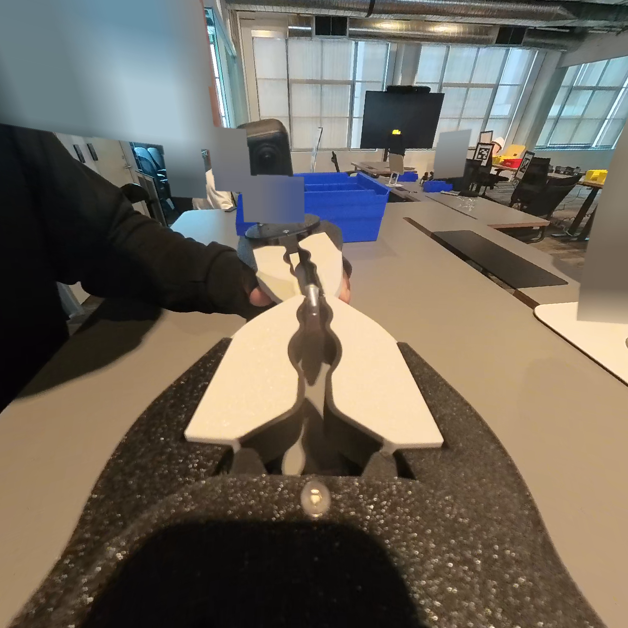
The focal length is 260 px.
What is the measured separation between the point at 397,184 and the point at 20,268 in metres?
4.04

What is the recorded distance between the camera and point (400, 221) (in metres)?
0.67

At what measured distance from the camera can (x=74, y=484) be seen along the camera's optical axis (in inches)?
7.13

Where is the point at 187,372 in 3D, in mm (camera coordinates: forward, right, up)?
(80, -38, -18)

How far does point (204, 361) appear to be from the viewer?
3.28 inches

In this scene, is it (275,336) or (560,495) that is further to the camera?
(560,495)

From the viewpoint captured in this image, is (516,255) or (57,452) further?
(516,255)

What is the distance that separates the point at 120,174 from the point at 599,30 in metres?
8.10

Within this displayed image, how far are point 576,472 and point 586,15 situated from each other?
731.2 centimetres

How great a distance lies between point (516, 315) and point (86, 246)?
1.790 feet

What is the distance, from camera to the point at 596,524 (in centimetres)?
16.4

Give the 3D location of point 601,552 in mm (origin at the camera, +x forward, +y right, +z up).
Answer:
(153, 167, -139)

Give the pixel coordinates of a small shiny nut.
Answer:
(311, 289)

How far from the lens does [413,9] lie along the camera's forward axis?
3.97 m

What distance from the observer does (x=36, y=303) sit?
26.6 centimetres

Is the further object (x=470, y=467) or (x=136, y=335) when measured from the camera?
(x=136, y=335)

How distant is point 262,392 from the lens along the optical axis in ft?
0.24

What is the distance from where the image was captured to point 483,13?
405.0 cm
